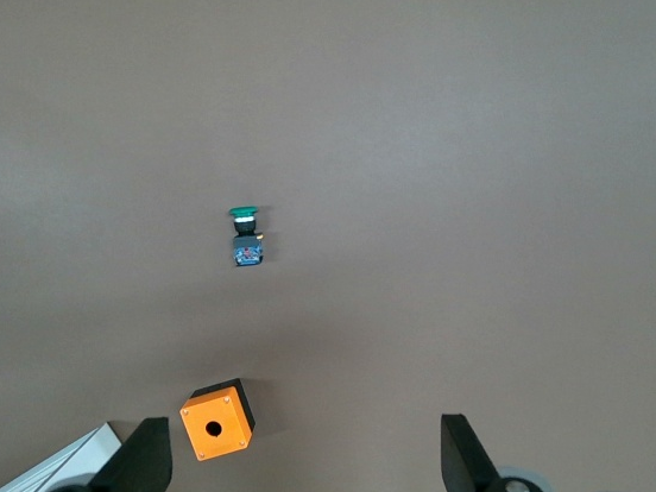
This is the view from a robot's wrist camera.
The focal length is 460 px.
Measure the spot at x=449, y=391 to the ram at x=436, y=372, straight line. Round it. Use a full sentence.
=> I don't see any ram in this image.
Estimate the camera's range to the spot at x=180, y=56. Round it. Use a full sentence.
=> The camera sees the spot at x=180, y=56 at a depth of 62 cm.
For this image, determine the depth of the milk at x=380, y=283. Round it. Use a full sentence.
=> This photo doesn't show any milk.
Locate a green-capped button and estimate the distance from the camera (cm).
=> x=244, y=232, 63 cm
